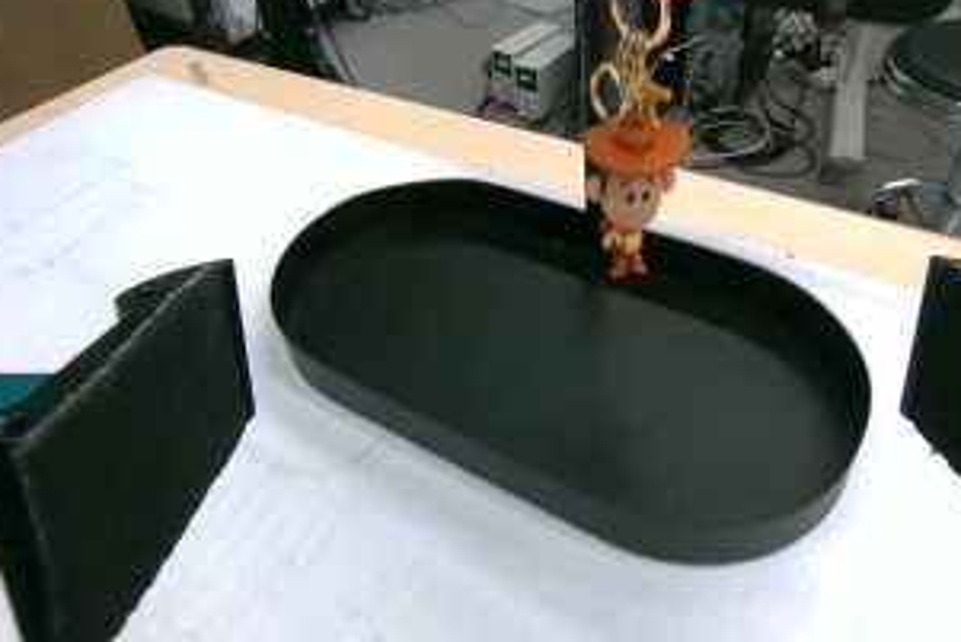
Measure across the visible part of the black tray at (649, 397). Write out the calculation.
Real span ≈ 29.1 cm
Edges: (280, 270), (849, 460)
Span in pixels = √((849 - 280)² + (460 - 270)²) = 600 px
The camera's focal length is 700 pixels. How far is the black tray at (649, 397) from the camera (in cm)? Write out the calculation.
Distance = focal length · real span / span in pixels = 700 · 29.1 / 600 = 34.0 cm
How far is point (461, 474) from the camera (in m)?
0.30
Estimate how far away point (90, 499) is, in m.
0.06
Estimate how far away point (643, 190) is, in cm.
26.9
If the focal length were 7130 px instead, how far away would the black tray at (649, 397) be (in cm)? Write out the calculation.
Distance = focal length · real span / span in pixels = 7130 · 29.1 / 600 = 345.8 cm
